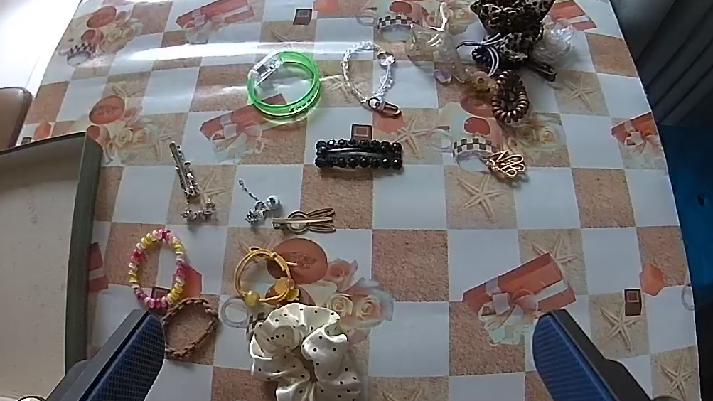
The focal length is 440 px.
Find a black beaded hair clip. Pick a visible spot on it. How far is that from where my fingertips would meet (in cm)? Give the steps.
Where the fingertips would meet: at (350, 311), depth ≈ 12.9 cm
Black beaded hair clip: at (344, 152), depth ≈ 41.1 cm
Ahead = object depth − fingertip depth = 41.1 − 12.9 = 28.2 cm
Right of the fingertips ≈ -0.3 cm
Down from the fingertips ≈ -7.2 cm
Straight-line distance = √(ahead² + right² + down²) = √(28.2² + (-0.3)² + (-7.2)²) = 29.1 cm
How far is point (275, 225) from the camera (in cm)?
39.1
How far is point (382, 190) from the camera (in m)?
0.401
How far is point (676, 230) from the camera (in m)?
0.360
